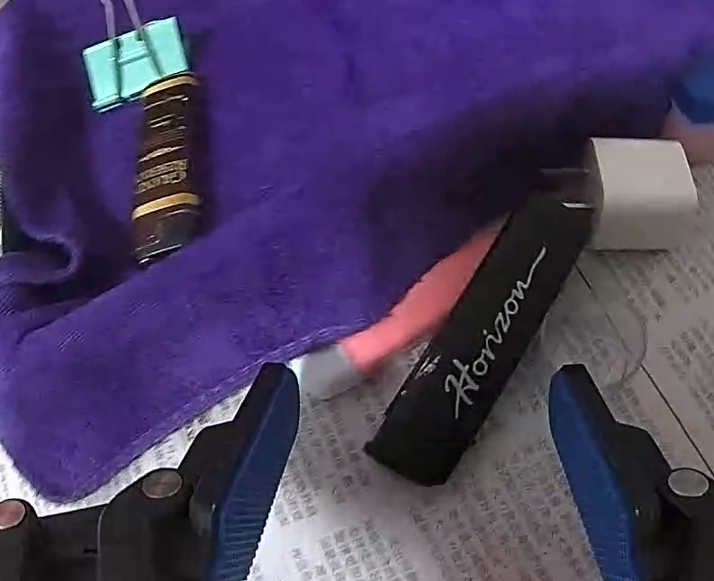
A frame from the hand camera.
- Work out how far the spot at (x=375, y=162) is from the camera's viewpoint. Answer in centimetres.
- 12.8 cm
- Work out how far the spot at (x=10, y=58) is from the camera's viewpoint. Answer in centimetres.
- 18.6 cm
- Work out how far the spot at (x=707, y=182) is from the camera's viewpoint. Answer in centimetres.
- 15.6 cm
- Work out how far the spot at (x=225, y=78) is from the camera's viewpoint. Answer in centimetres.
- 19.8 cm
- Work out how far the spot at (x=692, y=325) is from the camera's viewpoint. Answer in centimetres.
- 13.7 cm
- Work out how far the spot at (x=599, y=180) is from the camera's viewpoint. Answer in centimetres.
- 13.4 cm
